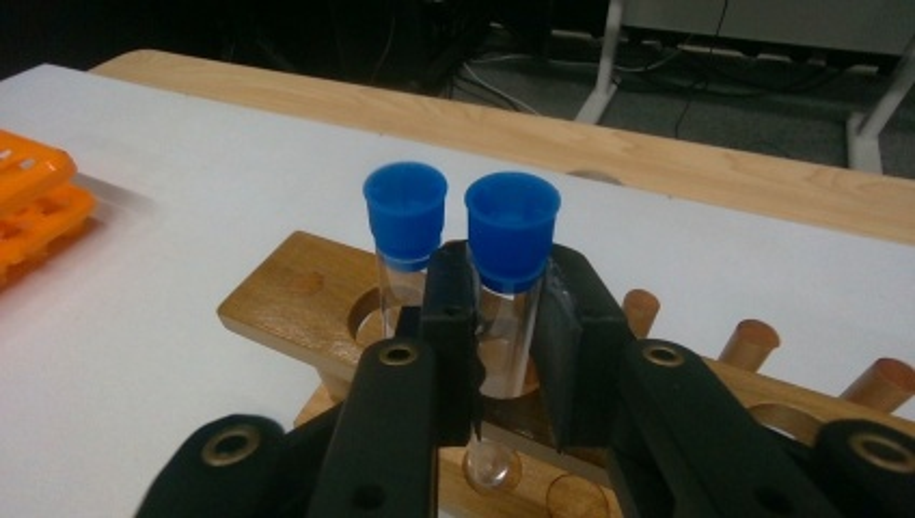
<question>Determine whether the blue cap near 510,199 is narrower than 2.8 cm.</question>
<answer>Yes</answer>
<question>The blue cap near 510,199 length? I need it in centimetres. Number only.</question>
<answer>1.9</answer>
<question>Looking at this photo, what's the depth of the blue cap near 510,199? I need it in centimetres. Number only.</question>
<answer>7.4</answer>
